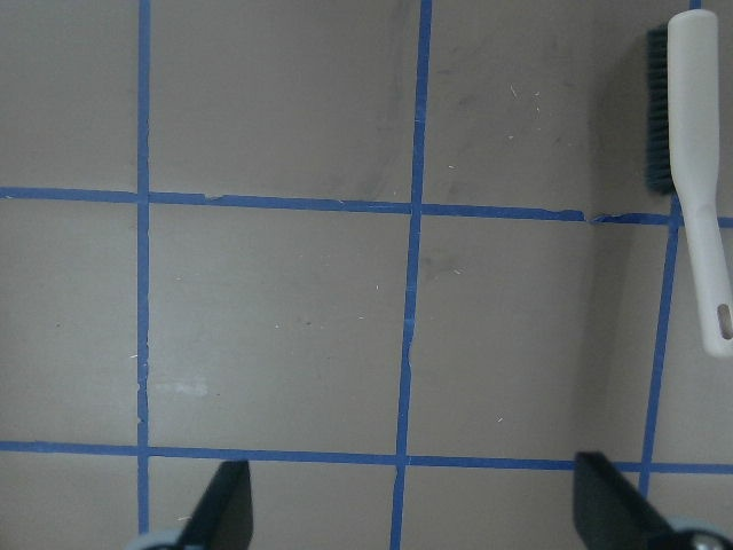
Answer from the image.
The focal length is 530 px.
From where this photo was taken, how far away is the point at x=551, y=171?
(A) 0.473m
(B) 0.082m
(C) 0.264m
(D) 0.148m
A
Guess how far the point at x=317, y=300 is from the lens.
(A) 0.224m
(B) 0.485m
B
Give the 3D distance separating the point at x=203, y=414 and the point at x=551, y=171.
(A) 0.549m
(B) 0.389m
B
Quick check: how far is the point at x=324, y=440 from the point at x=317, y=300?
(A) 0.469m
(B) 0.251m
(C) 0.134m
(D) 0.876m
C
